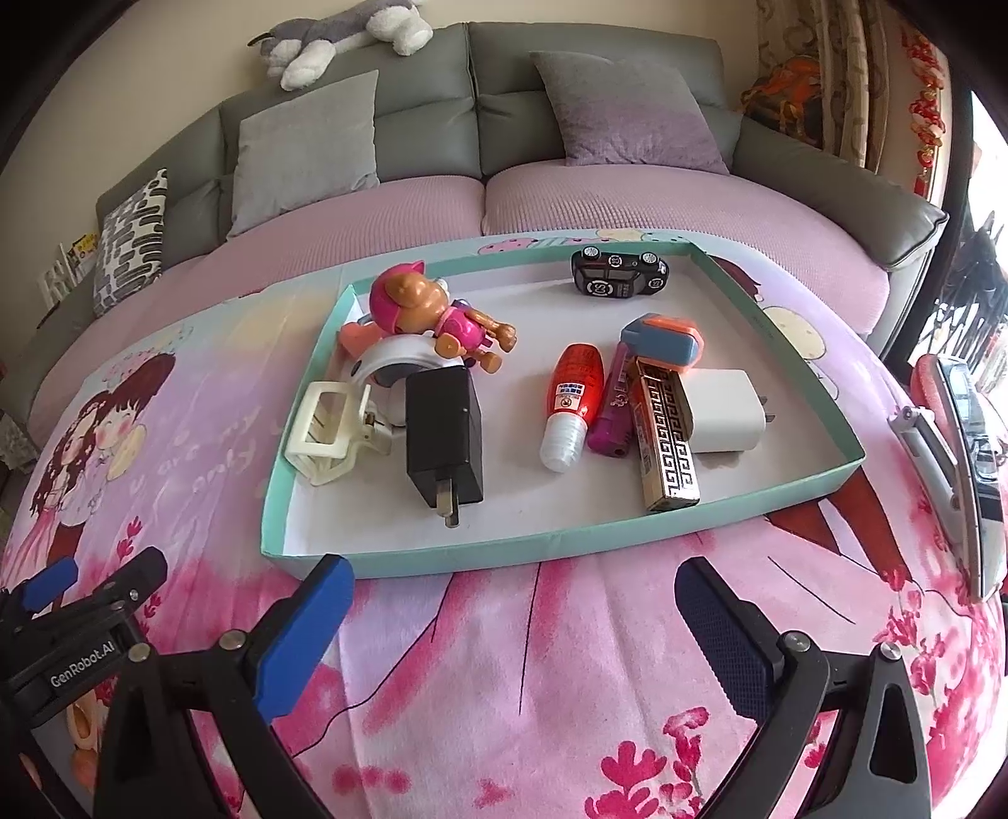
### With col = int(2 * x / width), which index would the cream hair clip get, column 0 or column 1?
column 0

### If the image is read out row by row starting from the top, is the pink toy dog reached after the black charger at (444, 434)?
no

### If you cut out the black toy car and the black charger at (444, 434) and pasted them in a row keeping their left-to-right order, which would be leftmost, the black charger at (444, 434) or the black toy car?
the black charger

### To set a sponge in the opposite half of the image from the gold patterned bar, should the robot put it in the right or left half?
left

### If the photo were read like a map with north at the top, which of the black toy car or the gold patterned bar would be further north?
the black toy car

